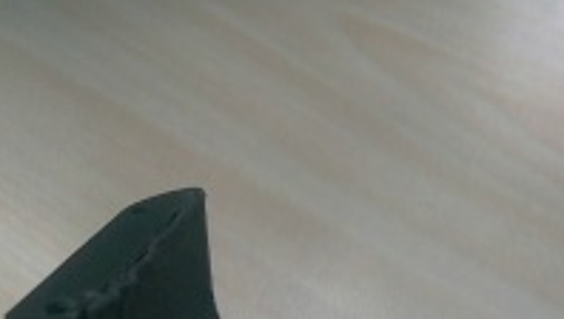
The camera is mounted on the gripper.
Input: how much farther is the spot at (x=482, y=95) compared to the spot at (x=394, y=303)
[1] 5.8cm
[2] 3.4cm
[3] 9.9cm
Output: 2
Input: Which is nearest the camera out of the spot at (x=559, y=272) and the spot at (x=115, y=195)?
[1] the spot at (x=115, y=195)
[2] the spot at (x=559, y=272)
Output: 2
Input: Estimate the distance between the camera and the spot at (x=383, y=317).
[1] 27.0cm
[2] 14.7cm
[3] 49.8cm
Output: 2
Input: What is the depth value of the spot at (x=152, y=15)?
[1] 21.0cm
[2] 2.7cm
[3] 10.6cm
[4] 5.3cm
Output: 1
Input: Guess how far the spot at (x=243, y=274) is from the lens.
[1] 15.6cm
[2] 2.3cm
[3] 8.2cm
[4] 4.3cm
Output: 1
